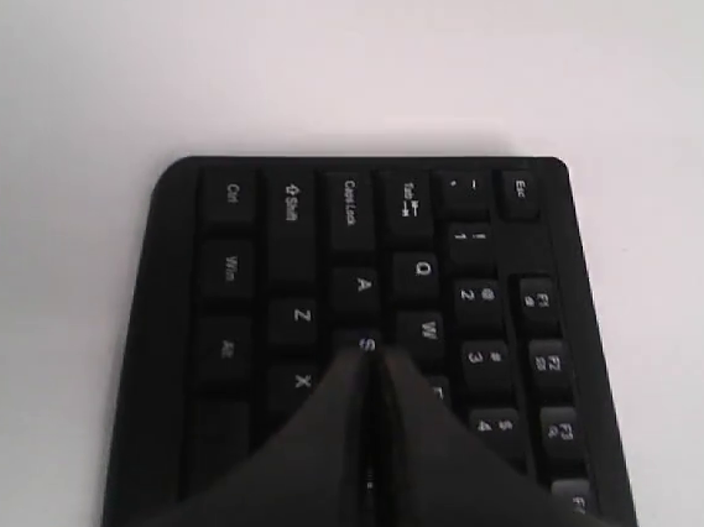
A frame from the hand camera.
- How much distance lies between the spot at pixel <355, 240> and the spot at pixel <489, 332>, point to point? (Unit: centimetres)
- Roughly 4.9 centimetres.
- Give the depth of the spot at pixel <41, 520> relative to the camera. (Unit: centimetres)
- The camera is 17.3 centimetres from the spot at pixel <41, 520>.
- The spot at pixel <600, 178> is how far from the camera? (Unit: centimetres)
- Somewhere near 23.2 centimetres.
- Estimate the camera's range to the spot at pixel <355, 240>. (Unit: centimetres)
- Around 19.0 centimetres.
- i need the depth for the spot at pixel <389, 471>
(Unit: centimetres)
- That's 8.3 centimetres.
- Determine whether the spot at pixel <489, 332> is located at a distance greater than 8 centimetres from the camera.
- Yes
